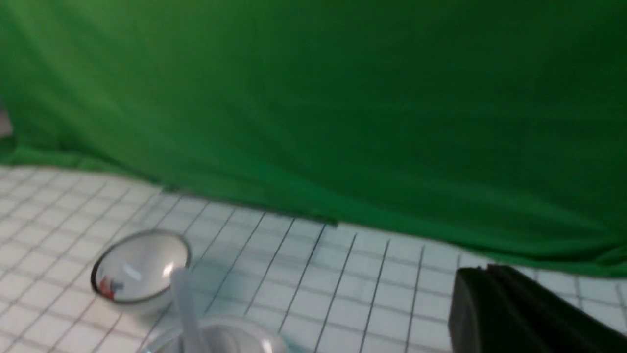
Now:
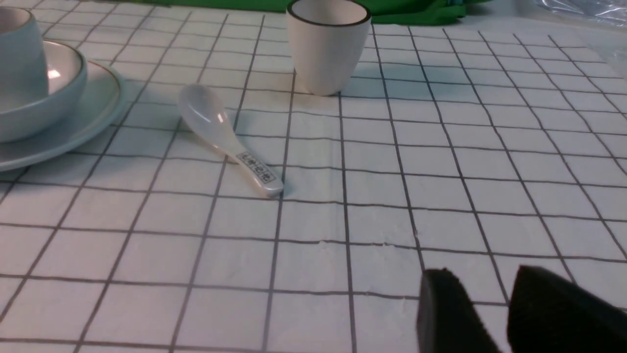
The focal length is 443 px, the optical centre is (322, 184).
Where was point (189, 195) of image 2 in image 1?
out of view
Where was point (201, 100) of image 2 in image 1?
out of view
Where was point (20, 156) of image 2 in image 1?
out of view
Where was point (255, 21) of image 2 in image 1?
[414, 256]
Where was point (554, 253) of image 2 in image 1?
out of view
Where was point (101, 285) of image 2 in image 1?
out of view
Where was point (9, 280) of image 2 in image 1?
out of view
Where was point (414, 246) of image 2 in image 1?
out of view
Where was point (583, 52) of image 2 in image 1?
out of view
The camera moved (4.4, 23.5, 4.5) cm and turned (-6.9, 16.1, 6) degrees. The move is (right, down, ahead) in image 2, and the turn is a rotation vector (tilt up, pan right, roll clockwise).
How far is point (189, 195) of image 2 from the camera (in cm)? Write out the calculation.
Same point in image 1: out of view, so can't triangulate
Depth by eye ≈ 32.5 cm
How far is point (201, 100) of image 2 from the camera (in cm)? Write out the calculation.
Same point in image 1: out of view, so can't triangulate
Depth by eye ≈ 38.2 cm
